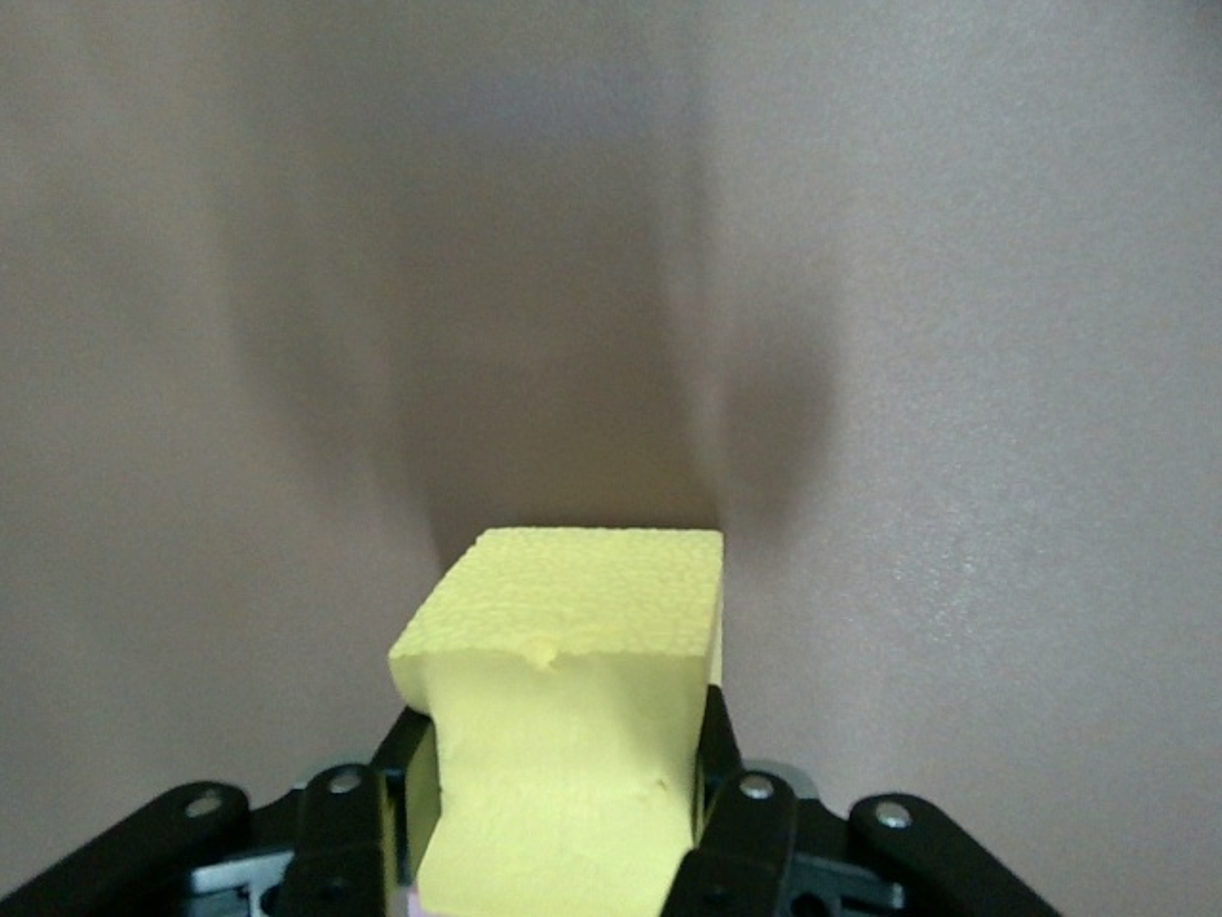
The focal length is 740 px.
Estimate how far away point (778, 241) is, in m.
0.16
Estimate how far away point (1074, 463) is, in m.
0.16
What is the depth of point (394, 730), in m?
0.14
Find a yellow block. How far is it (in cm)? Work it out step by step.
Pixel: (558, 660)
Edges: (436, 723), (699, 723)
Size in the image = 699 - 436 = 263 px
Real size ≈ 4.8 cm
Depth = focal length × real size / size in the image = 740 × 4.8 / 263 = 13.5 cm
